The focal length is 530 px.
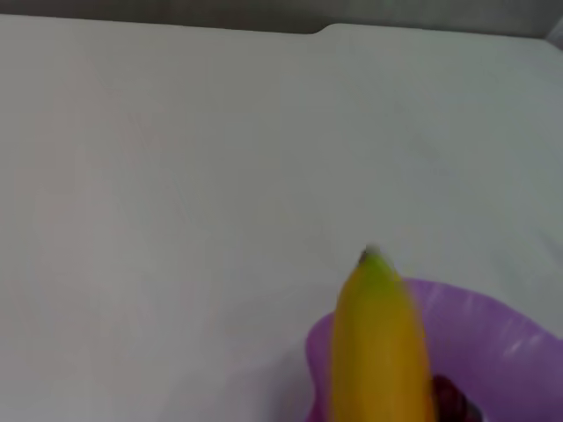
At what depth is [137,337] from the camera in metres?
0.262

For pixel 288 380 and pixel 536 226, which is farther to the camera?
pixel 536 226

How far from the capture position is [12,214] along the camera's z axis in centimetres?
28.0

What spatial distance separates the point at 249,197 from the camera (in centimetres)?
34.9

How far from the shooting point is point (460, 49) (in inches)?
24.03

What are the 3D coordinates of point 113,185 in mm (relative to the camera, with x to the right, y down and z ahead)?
(-95, -16, 315)

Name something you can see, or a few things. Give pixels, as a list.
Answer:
- banana [378,344]

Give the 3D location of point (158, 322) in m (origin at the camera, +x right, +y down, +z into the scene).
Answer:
(-0.059, 0.055, 0.271)

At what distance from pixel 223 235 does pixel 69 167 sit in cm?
9.7

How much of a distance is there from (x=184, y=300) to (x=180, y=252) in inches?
1.21

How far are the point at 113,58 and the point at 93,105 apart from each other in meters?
0.054

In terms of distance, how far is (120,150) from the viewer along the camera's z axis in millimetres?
334

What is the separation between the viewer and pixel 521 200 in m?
0.459

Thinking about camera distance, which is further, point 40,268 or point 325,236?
point 325,236

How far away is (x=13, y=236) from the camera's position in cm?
27.2

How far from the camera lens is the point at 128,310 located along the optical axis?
27.0cm

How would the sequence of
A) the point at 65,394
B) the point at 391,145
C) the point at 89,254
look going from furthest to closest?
the point at 391,145 > the point at 89,254 > the point at 65,394

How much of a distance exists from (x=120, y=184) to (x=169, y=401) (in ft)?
0.433
